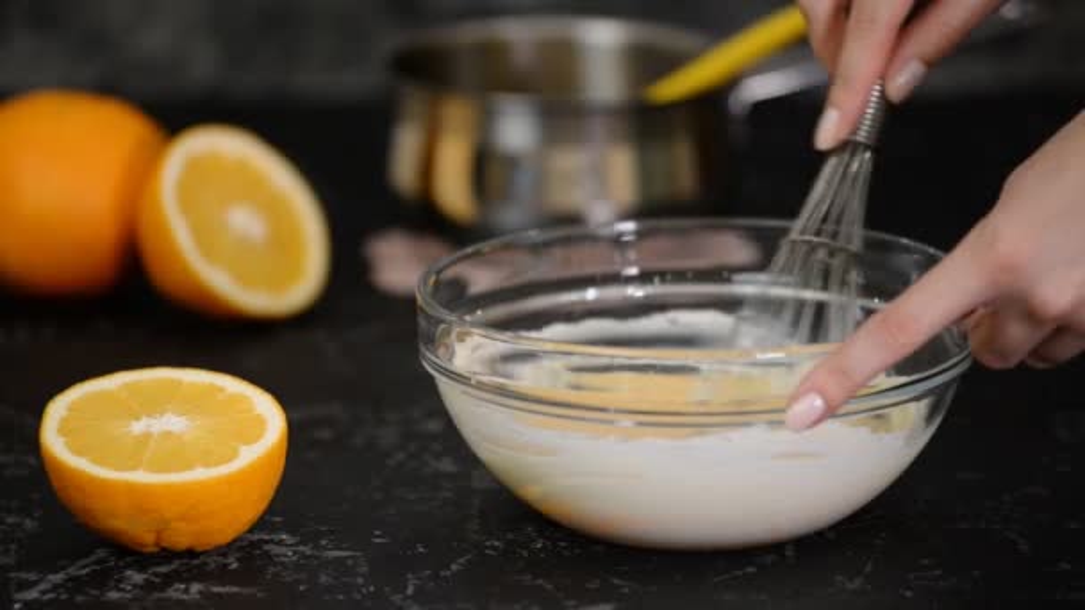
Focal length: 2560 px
Measured from the camera, the closer of the stainless steel saucepan at (564, 118) and the glass mixing bowl is the glass mixing bowl.
The wire whisk lies at roughly 36 inches from the camera.
Judging by eye, the halved orange at (165, 455) is 33 inches from the camera.
Weighing point (1080, 29) against point (880, 279) for camera distance, the nearer is point (880, 279).
